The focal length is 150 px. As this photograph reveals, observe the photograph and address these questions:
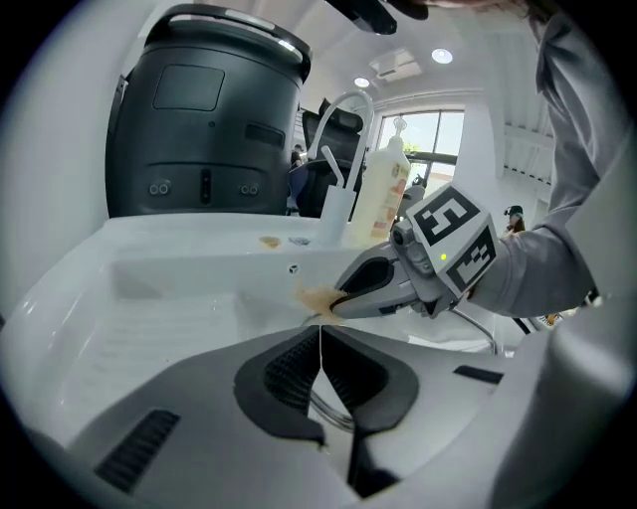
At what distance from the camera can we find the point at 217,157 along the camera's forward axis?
28.7 cm

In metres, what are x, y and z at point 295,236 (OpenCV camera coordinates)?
(-0.048, -0.034, 0.293)

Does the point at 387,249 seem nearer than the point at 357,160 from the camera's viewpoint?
Yes

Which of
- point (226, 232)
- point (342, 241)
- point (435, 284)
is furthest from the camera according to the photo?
point (342, 241)

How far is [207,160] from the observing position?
0.903 feet

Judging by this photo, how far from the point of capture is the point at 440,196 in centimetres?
11.9

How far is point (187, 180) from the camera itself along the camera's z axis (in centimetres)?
26.6

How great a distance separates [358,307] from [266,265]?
150 mm

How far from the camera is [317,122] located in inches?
28.36

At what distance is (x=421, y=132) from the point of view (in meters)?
3.599

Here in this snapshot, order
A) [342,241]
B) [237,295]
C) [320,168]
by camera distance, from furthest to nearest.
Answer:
[320,168] → [342,241] → [237,295]

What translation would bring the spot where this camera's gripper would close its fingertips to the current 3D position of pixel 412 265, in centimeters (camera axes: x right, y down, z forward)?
(8.8, -4.0, 2.9)

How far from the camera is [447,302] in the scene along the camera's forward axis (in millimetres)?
115

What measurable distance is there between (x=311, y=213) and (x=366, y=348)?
2.114 ft

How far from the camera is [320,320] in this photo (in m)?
0.307

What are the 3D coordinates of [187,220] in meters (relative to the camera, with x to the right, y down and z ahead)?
(-0.228, -0.057, 0.207)

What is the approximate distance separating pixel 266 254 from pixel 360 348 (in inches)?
7.46

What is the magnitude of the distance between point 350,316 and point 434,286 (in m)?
0.095

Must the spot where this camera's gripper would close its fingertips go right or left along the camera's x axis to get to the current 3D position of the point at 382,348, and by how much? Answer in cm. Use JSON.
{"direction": "right", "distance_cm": 2.5}

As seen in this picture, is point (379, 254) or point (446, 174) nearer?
point (379, 254)

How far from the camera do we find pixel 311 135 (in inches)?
28.40

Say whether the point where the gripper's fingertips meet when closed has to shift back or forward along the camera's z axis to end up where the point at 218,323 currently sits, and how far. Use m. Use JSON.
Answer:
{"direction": "forward", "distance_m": 0.042}

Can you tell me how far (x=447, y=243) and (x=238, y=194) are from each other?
0.445 meters

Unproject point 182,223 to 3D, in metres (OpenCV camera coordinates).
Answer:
(-0.233, -0.052, 0.201)

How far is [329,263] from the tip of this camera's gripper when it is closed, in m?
0.184

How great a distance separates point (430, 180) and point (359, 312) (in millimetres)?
5533

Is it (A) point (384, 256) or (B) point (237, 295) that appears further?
(B) point (237, 295)
